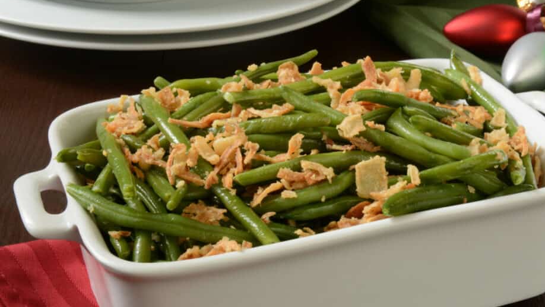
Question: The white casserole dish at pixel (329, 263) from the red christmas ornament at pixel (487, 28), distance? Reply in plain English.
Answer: It comes to 312 mm.

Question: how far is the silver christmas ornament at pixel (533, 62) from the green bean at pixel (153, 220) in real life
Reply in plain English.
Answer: It comes to 305 mm.

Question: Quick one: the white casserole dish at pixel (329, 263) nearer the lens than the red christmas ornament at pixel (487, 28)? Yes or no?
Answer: Yes.

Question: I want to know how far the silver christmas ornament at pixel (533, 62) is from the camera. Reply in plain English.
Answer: Somewhere near 742 mm.

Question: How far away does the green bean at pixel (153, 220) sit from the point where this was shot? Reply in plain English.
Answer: It's 540 mm away.

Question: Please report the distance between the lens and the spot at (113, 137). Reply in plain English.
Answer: 581 mm.

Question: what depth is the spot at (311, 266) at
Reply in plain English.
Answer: Roughly 524 mm.

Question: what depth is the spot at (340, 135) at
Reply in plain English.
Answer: 573 mm, roughly.

